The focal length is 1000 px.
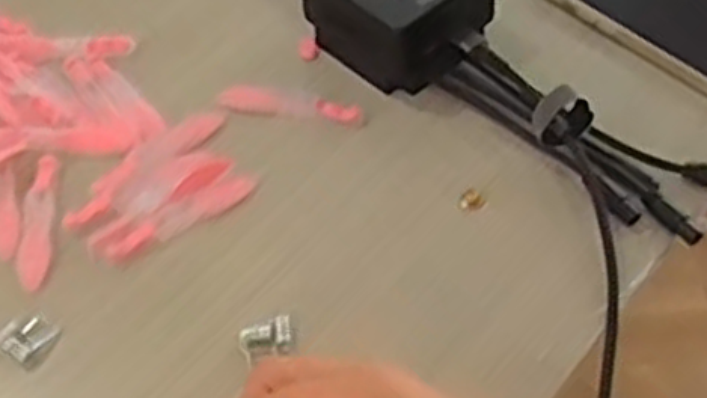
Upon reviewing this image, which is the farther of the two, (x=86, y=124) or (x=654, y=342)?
(x=654, y=342)

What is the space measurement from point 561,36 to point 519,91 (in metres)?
0.06

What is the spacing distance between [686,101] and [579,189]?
8.6 cm

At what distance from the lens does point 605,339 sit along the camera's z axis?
43.5 cm

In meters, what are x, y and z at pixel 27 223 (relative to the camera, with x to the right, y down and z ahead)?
(-0.155, 0.012, 0.481)

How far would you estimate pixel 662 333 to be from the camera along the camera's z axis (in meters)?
1.27

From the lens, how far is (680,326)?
50.23 inches

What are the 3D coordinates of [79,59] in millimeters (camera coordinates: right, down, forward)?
(-147, -74, 546)

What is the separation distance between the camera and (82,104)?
52.3 centimetres

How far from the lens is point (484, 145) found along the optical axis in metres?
0.50

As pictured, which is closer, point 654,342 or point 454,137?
point 454,137

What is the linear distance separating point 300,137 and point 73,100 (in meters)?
0.12

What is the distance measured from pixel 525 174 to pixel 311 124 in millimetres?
111

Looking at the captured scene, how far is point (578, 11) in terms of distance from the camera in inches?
21.80

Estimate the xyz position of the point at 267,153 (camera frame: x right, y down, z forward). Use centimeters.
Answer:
(-4.3, -2.3, 50.5)

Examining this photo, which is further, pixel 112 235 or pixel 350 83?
pixel 350 83

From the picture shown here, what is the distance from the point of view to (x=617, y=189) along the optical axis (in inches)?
18.69

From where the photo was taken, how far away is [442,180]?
0.49m

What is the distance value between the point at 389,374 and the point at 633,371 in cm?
98.4

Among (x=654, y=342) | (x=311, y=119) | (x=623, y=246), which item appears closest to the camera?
(x=623, y=246)

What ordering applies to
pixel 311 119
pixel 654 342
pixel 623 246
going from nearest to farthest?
pixel 623 246 → pixel 311 119 → pixel 654 342

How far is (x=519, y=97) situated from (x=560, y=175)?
4.9 cm

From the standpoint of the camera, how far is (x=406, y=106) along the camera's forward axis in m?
0.53
